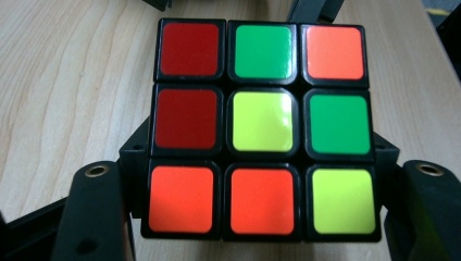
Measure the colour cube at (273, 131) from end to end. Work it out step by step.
True size ≈ 5.2 cm
Edges: (150, 127), (371, 135)
Size in the image = √((371 − 150)² + (135 − 127)²) = 221 px
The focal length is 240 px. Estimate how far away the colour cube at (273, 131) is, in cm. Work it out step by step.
Depth = focal length × true size / size in the image = 240 × 5.2 / 221 = 5.6 cm
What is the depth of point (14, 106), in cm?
13.8
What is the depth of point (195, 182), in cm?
5.2
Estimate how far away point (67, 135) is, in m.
0.128
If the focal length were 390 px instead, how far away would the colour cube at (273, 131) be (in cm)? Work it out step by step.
Depth = focal length × true size / size in the image = 390 × 5.2 / 221 = 9.2 cm
